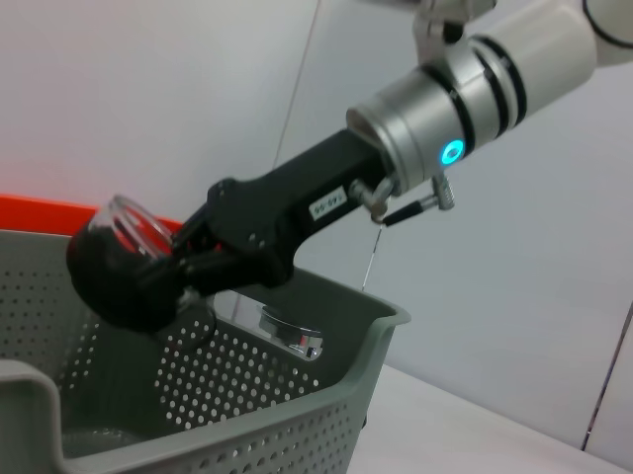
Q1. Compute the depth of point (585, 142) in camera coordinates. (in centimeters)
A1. 86.8

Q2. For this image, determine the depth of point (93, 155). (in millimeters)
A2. 468

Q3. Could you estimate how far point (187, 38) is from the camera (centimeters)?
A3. 51.5

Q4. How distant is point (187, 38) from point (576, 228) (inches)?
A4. 24.3

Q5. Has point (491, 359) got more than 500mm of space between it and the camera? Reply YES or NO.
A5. YES

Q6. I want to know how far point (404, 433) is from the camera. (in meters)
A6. 0.714

